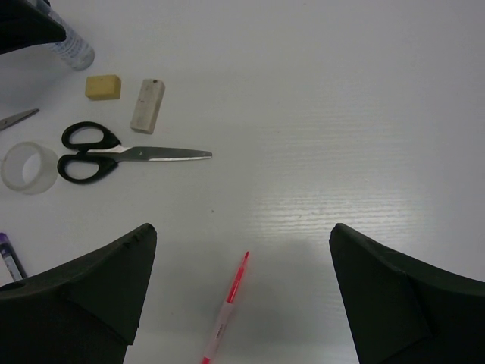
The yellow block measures 1.0 inches across.
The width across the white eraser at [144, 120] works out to 0.9 inches.
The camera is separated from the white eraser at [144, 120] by 11.4 inches.
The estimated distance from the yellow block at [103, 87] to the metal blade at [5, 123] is 4.9 inches.
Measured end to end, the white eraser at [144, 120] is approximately 2.2 inches.
